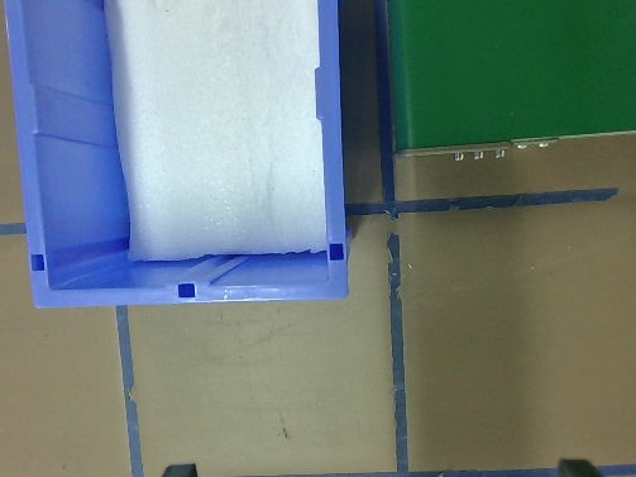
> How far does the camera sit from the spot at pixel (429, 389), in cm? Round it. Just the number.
50
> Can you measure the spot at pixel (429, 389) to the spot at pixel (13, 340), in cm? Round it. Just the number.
37
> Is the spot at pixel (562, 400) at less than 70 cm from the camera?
Yes
